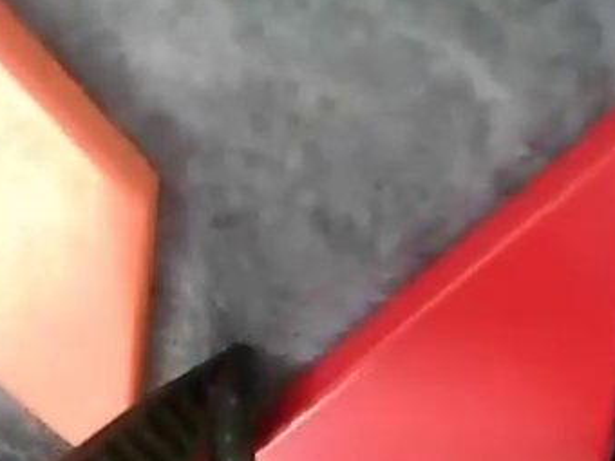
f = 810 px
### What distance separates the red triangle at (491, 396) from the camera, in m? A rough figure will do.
Roughly 0.11 m

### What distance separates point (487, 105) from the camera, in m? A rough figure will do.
Roughly 0.10 m

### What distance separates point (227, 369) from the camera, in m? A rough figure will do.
Roughly 0.11 m

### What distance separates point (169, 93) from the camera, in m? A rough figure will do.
Roughly 0.10 m

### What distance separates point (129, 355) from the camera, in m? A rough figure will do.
Roughly 0.11 m

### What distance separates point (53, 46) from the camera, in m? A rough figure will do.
Roughly 0.10 m

